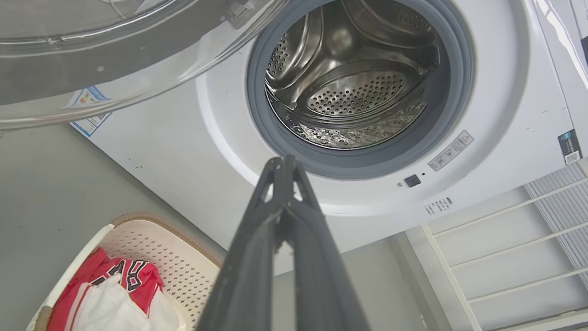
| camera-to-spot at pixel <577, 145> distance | 0.43 meters |
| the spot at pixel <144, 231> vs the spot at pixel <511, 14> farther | The spot at pixel <144, 231> |
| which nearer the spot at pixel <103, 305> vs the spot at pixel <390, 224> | The spot at pixel <103, 305> |
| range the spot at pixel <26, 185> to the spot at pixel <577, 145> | 0.90 meters |
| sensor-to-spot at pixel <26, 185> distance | 0.45 meters |
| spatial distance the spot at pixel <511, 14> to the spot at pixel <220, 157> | 0.49 meters |
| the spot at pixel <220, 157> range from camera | 0.52 meters |
